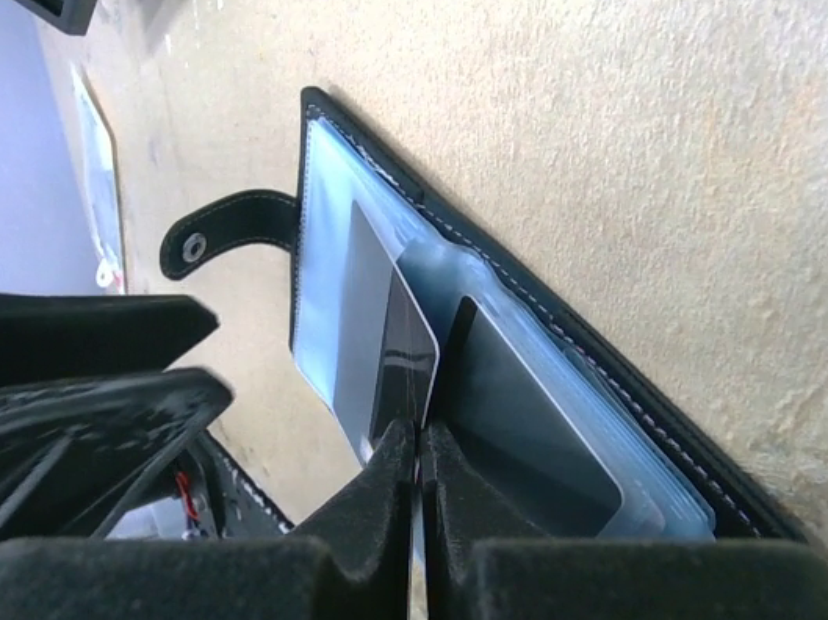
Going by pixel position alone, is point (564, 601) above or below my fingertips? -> Below.
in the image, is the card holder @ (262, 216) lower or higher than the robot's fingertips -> Higher.
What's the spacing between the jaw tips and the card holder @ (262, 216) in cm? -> 9.1 centimetres.
